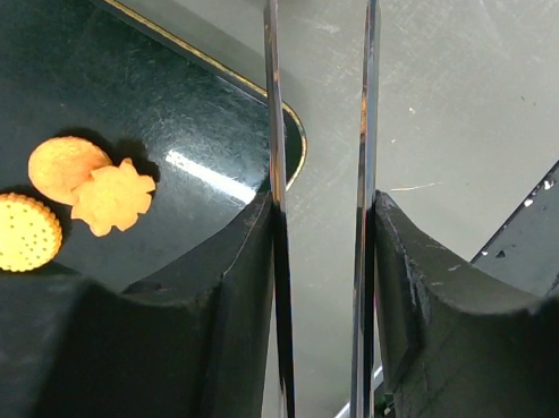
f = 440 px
Q1. In the camera image, if the gripper moves a little to the right, is it moving away from or toward the orange cookie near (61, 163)?
A1. away from

Q2. From the camera's view, to sweep the orange cookie away from the gripper, do you sweep to the left?
A2. yes

